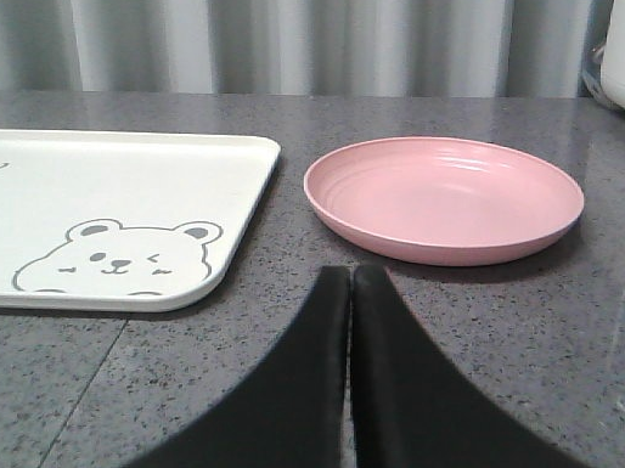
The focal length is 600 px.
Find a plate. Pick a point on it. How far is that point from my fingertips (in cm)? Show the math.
Where the fingertips would meet: at (355, 310), depth ≈ 12.0 cm
Plate: at (422, 199), depth ≈ 45.3 cm
Ahead = object depth - fingertip depth = 45.3 - 12.0 = 33.3 cm
Right of the fingertips ≈ 5.1 cm
Down from the fingertips ≈ 0.0 cm
Total distance = sqrt(ahead^2 + right^2 + down^2) = sqrt(33.3^2 + 5.1^2 + 0.0^2) = 33.7 cm
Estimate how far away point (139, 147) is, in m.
0.56
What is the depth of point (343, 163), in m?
0.48
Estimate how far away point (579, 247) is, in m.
0.40
